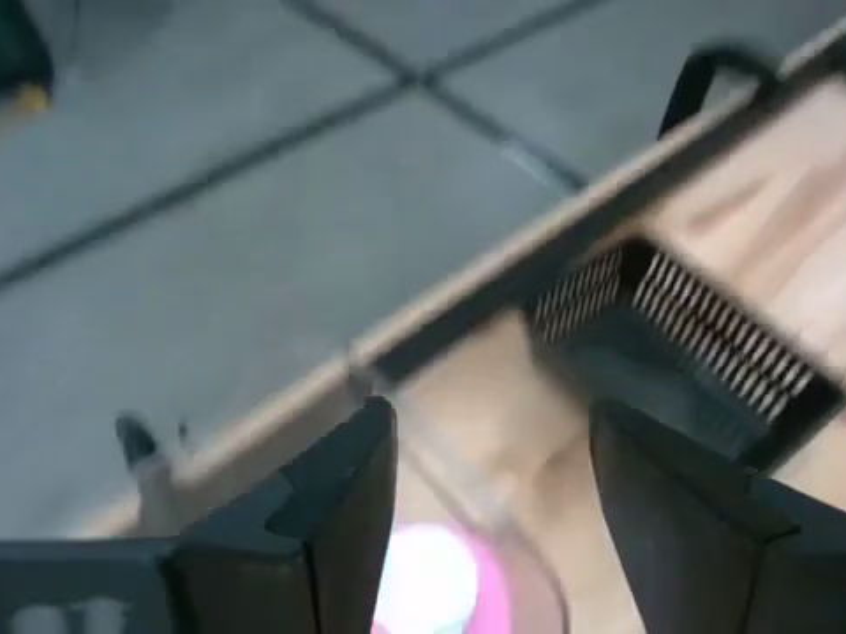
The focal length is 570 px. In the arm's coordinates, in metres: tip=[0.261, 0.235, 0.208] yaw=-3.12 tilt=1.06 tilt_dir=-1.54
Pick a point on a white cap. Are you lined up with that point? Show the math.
White cap: pixel (425, 582)
Spot straight below the gripper: below the picture
Error right in the picture ≈ -0.028 m
Error up in the picture ≈ 0.027 m
Picture right, in the arm's axes = (cos(yaw), sin(yaw)) = (cos(-3.12), sin(-3.12)) = (-1.000, -0.022)
Picture up, in the arm's axes = (-sin(yaw), cos(yaw)) = (0.022, -1.000)
Move = error right × picture right + error up × picture up = -0.028 × (-1.000, -0.022) + 0.027 × (0.022, -1.000) = (0.029, -0.026) m
New position = tip + move = (0.261, 0.235) + (0.029, -0.026) = (0.290, 0.209) m
Distance to move = √(0.029² + (-0.026)²) = 0.039 m
Lined up (within 0.02 m)? 0.039 ≥ 0.02, so no
